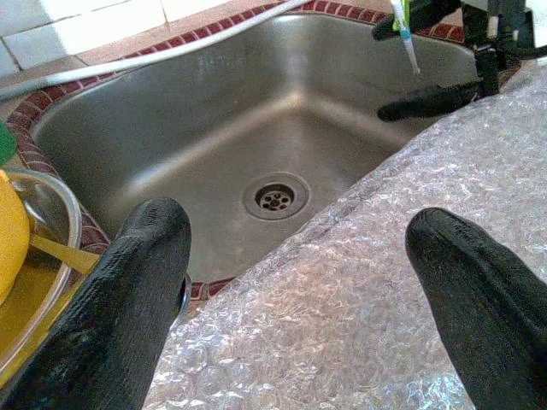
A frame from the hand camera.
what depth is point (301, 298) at That's 13.9 cm.
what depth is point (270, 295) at That's 14.2 cm.
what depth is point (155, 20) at That's 46.2 cm.
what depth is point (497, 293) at That's 6.4 cm.
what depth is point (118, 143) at That's 40.8 cm.
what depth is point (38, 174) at That's 19.6 cm.
